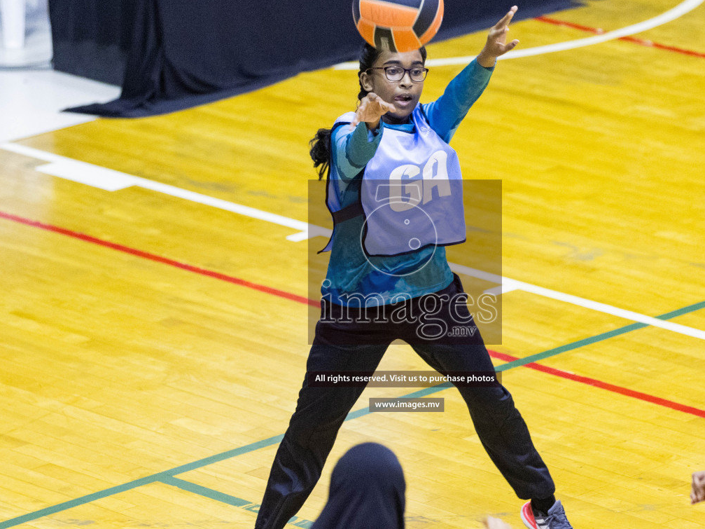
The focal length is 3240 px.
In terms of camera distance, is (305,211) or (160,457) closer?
(160,457)

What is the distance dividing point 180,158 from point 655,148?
3.16 metres

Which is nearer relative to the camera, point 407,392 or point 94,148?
point 407,392

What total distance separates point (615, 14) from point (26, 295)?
12.0 m

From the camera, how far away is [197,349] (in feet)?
51.0

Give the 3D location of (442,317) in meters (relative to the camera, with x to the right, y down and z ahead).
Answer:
(0.30, 0.17, 10.68)

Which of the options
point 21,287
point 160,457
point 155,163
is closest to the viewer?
point 160,457

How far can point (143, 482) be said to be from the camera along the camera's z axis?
12960mm

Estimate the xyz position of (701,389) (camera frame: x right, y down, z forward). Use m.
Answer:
(1.60, 0.57, 14.81)

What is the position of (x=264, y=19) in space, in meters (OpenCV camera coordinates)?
(-0.65, -1.82, 24.14)

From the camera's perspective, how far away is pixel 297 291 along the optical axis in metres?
17.0

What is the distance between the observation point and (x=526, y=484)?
11.4 m

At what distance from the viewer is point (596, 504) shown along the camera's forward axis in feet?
41.3

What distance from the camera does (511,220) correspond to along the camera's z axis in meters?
19.1

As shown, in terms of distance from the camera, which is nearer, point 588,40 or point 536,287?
point 536,287

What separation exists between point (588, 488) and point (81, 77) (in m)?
12.2

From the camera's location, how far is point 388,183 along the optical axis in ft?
34.0

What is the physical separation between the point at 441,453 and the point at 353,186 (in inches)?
131

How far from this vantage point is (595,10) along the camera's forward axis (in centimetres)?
2821

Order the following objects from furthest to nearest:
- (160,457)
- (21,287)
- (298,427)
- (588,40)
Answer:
(588,40)
(21,287)
(160,457)
(298,427)

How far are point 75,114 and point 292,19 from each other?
2.35 meters

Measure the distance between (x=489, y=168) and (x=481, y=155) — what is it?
405mm

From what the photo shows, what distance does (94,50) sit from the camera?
2422 centimetres
